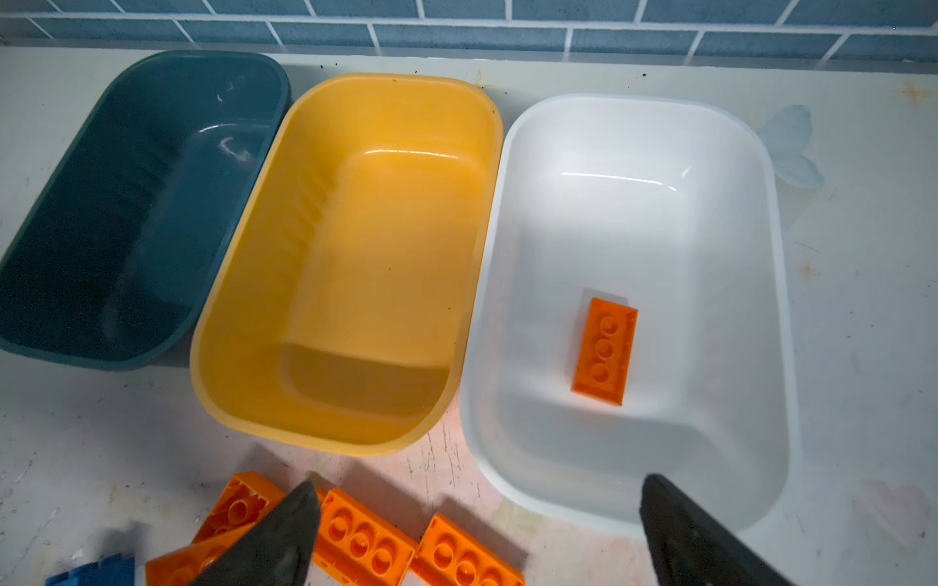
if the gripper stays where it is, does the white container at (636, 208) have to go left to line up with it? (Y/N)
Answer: Y
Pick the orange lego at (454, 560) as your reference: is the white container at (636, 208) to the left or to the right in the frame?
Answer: Right
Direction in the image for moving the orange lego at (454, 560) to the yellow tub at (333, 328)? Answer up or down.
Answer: Up
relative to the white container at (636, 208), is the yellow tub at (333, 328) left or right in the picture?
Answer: Left
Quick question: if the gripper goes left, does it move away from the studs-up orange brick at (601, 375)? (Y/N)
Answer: Y
